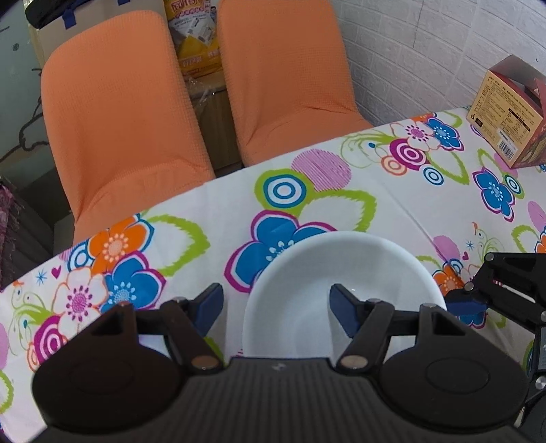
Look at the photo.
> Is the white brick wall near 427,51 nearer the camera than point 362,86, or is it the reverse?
the white brick wall near 427,51
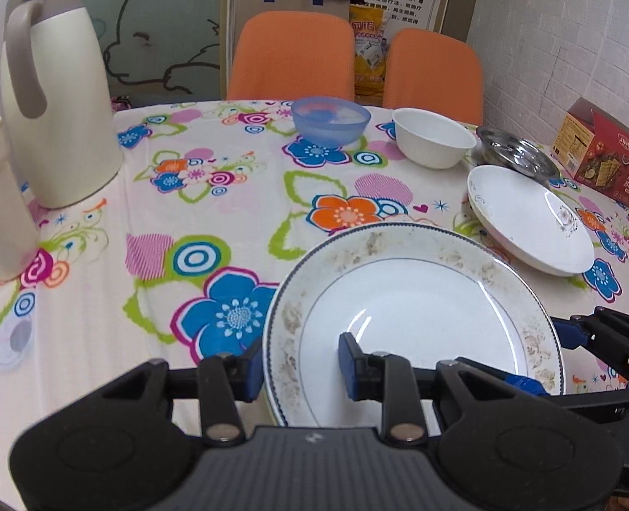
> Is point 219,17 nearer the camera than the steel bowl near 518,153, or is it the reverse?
the steel bowl near 518,153
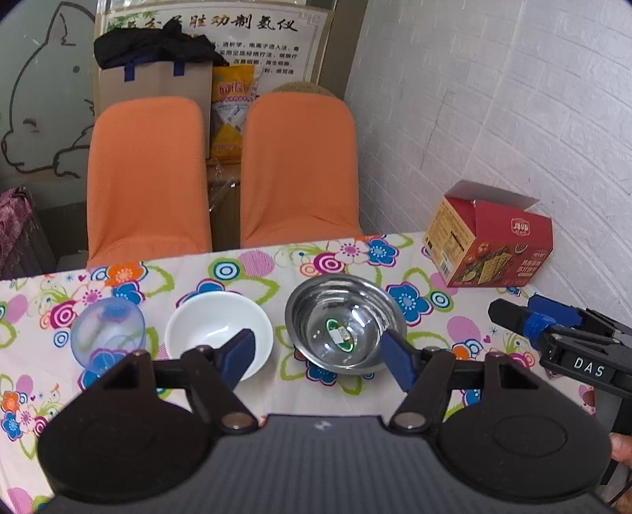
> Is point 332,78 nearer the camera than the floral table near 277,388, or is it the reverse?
the floral table near 277,388
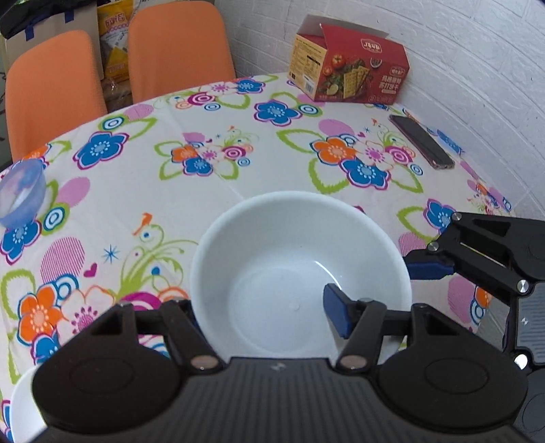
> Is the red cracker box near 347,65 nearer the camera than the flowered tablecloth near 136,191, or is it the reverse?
the flowered tablecloth
